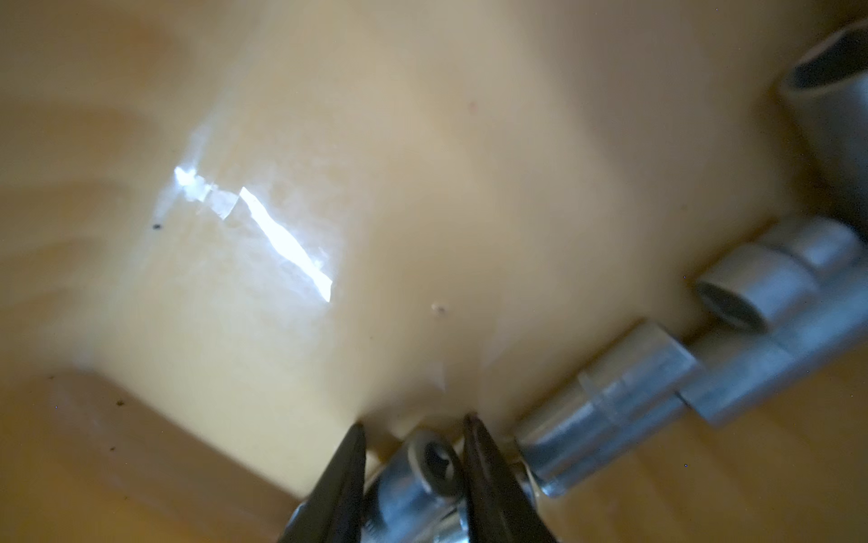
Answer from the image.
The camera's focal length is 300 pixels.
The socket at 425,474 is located 18 millimeters from the end effector's fingertips.
